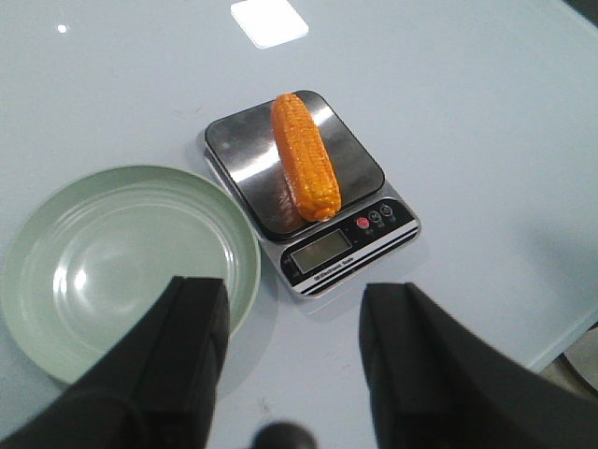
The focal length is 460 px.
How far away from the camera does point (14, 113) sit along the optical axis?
0.465 meters

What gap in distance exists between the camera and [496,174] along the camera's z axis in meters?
0.517

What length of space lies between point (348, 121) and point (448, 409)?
468 millimetres

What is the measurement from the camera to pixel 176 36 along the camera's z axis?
0.561m

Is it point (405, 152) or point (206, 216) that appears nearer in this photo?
point (206, 216)

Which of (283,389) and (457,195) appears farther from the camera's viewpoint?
(457,195)

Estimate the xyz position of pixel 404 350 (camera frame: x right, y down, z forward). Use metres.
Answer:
(0.020, 0.029, 0.090)

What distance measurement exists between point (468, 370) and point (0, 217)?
0.437 meters

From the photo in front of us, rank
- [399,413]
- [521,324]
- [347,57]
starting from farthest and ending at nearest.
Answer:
[347,57], [521,324], [399,413]

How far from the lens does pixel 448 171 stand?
509 millimetres

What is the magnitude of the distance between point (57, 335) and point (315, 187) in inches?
8.93

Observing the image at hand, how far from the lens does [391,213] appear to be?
43.8 centimetres

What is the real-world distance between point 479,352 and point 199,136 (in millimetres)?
435

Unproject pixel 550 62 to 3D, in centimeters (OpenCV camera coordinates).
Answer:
(35.0, -19.7, 64.4)

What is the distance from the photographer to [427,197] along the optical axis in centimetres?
48.5

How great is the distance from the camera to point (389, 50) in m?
0.605

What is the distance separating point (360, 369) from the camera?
37.9cm

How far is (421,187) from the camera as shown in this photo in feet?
1.611

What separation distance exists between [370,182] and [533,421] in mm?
378

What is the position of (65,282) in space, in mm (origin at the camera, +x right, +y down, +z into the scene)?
(-188, 63, 371)

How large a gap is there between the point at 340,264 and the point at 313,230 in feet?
0.129

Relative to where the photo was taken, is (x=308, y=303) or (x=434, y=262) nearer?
(x=308, y=303)

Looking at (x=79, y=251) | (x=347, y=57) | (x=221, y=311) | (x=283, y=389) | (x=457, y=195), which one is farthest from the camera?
(x=347, y=57)
